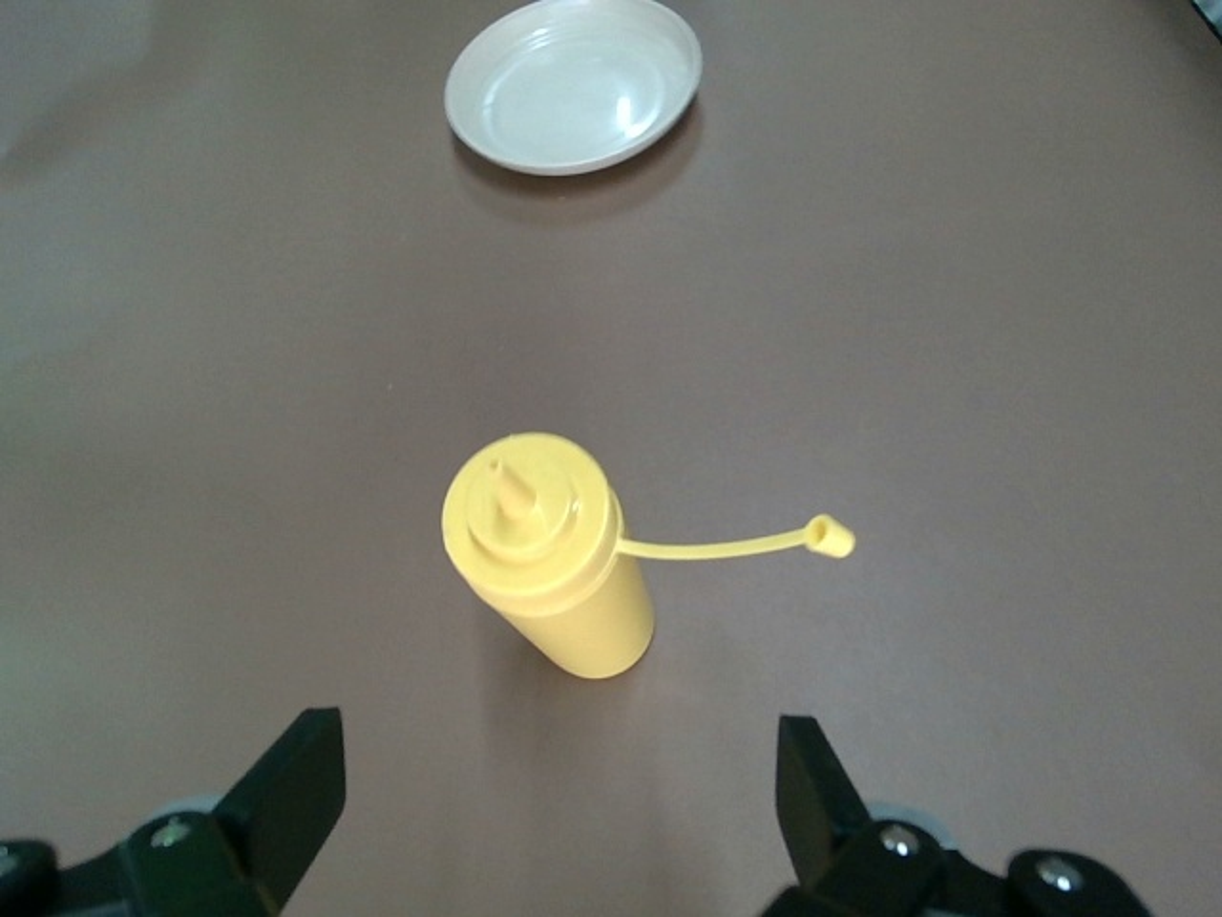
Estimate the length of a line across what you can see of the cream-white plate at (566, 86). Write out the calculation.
Real size ≈ 19.8 cm
Edges: (445, 87), (695, 87)
Size in the image = 695 − 445 = 250 px
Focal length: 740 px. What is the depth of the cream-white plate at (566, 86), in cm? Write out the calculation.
Depth = focal length × real size ÷ size in the image = 740 × 19.8 ÷ 250 = 58.6 cm
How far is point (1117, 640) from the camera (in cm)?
35.8
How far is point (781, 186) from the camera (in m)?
0.51
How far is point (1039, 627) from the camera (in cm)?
36.6
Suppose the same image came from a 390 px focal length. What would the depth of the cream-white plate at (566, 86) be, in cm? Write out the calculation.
Depth = focal length × real size ÷ size in the image = 390 × 19.8 ÷ 250 = 30.9 cm
